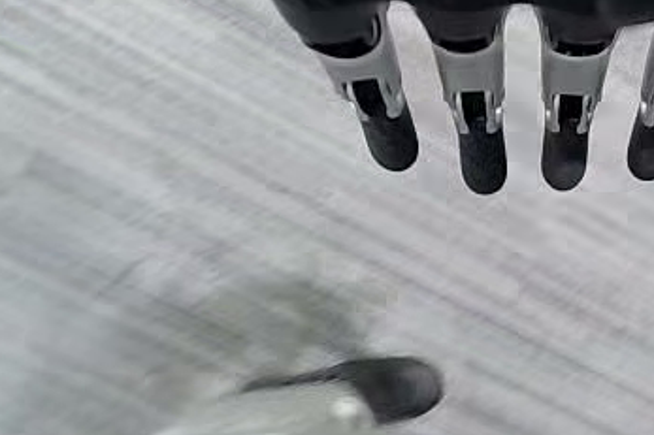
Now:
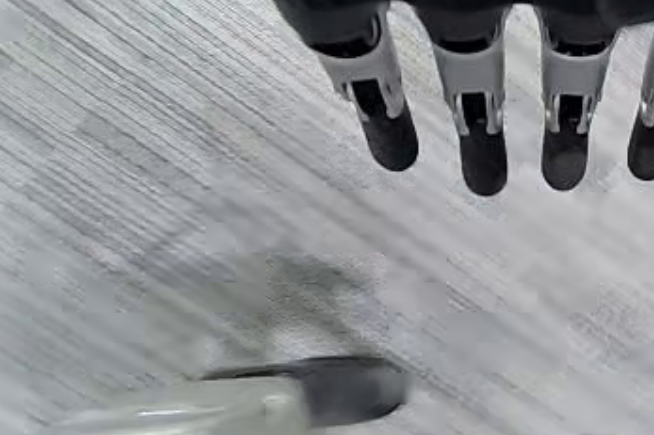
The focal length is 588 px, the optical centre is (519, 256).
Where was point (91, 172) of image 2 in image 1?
[44, 214]
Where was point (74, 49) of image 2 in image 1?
[11, 92]
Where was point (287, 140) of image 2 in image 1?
[238, 157]
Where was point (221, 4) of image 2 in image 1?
[154, 27]
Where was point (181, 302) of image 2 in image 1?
[151, 332]
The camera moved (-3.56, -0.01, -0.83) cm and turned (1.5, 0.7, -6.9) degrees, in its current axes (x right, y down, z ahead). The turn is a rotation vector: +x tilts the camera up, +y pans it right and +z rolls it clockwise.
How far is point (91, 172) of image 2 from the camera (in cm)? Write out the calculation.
Match in image 1: (44, 214)
Lens distortion: small
Corrected for the turn = (44, 214) rotated by (-1.5, -0.7, 6.9) degrees = (41, 172)
Parallax in x = 41 - 91 = -50 px
Pixels from centre = 41 - 519 = -478 px
Depth = (focal length * move right - pixels from centre * move ahead) / parallax = (588 * (-3.56) - (-478) * (-0.83)) / (-50) = (-2093.28 - 396.74) / (-50) = -2490.02 / (-50) = 49.8 cm
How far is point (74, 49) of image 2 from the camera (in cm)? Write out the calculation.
Match in image 1: (11, 92)
Lens distortion: small
Corrected for the turn = (11, 92) rotated by (-1.5, -0.7, 6.9) degrees = (25, 47)
Parallax in x = 25 - 74 = -49 px
Pixels from centre = 25 - 519 = -494 px
Depth = (focal length * move right - pixels from centre * move ahead) / parallax = (588 * (-3.56) - (-494) * (-0.83)) / (-49) = (-2093.28 - 410.02) / (-49) = -2503.3 / (-49) = 51.1 cm
